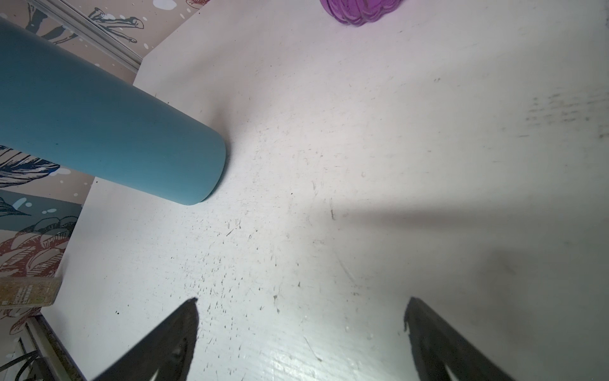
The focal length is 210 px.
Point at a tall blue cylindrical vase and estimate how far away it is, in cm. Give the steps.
Location: (77, 118)
Edges: (75, 169), (118, 79)
Size in pixels = √((118 - 75)² + (169 - 79)²) = 100 px
Physical size ≈ 8.3 cm
Distance from the camera = focal length · physical size / size in pixels = 210 · 8.3 / 100 = 17.4 cm
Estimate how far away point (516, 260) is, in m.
0.110
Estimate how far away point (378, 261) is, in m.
0.145
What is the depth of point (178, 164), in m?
0.224
